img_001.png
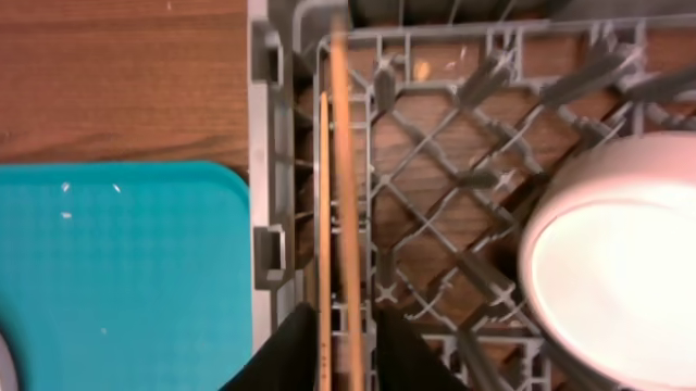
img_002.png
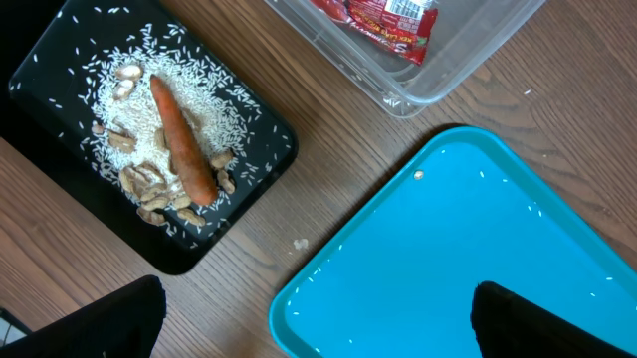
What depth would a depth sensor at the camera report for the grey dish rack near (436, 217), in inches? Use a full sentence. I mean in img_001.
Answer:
The grey dish rack near (436, 217) lies at roughly 9.7 in from the camera.
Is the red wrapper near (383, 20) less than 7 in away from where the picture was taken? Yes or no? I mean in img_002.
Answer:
no
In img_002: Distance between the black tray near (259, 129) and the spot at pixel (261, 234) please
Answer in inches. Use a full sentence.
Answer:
distance from the black tray near (259, 129) to the spot at pixel (261, 234) is roughly 4.2 in
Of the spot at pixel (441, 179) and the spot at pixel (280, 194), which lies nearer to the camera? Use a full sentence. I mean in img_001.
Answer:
For the spot at pixel (441, 179) versus the spot at pixel (280, 194), closer to the camera is the spot at pixel (280, 194).
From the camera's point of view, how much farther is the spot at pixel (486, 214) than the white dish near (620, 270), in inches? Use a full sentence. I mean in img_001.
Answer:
Along the optical axis, the spot at pixel (486, 214) is offset behind the white dish near (620, 270) by 3.8 in.
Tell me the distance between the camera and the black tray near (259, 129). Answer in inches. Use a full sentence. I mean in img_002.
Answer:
Seen from the camera, the black tray near (259, 129) lies at a depth of 12.4 in.
